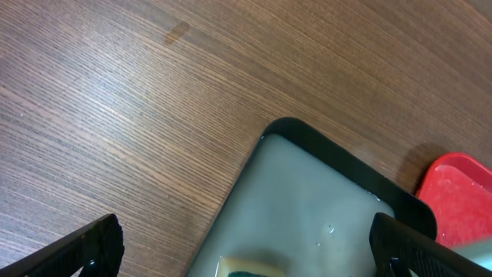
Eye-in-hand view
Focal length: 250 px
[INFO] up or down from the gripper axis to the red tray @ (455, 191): Down
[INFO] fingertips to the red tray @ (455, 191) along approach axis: 0.158 meters
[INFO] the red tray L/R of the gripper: Right
